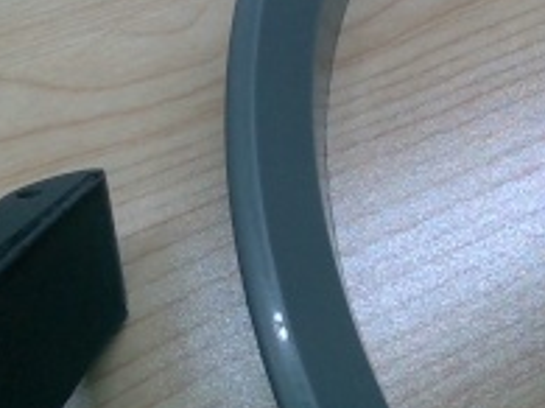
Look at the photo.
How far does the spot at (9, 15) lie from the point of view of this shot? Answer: 5.1 in.
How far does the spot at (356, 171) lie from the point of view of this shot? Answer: 4.1 in.
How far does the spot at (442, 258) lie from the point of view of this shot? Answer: 3.8 in.
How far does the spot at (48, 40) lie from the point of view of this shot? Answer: 4.9 in.
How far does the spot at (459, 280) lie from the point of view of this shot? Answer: 3.7 in.
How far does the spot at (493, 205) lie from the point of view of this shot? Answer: 3.8 in.
